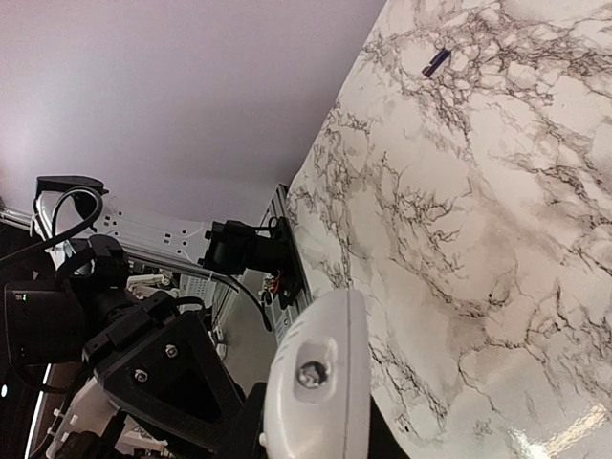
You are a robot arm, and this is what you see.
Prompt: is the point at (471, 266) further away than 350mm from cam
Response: no

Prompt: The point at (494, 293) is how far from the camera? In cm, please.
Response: 21.2

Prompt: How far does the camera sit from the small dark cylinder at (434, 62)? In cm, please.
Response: 33.2

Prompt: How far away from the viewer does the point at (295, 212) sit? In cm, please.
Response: 62.4

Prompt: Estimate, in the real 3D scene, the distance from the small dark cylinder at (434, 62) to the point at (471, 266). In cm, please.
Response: 24.4

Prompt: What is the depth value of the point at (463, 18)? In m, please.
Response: 0.301

